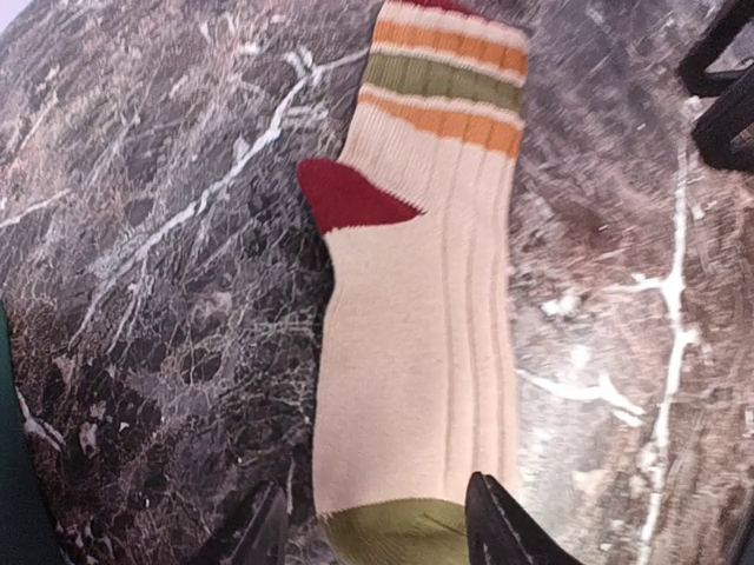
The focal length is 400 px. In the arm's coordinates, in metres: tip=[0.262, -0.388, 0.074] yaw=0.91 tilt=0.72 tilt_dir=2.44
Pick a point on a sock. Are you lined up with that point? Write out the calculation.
Sock: at (417, 389)
Where the gripper would land if lowered vertically: (371, 466)
Error right in the picture ~ 0.018 m
Error up in the picture ~ 0.031 m
Picture right, in the arm's axes = (cos(yaw), sin(yaw)) = (cos(0.91), sin(0.91)) = (0.614, 0.790)
Picture up, in the arm's axes = (-sin(yaw), cos(yaw)) = (-0.790, 0.614)
Move = error right * picture right + error up * picture up = 0.018 * (0.614, 0.790) + 0.031 * (-0.790, 0.614) = (-0.013, 0.033) m
Goal = tip + move = (0.262, -0.388) + (-0.013, 0.033) = (0.249, -0.355) m
Distance to move = sqrt((-0.013)**2 + 0.033**2) = 0.035 m
Lined up (within 0.02 m)? 0.035 >= 0.02, so no
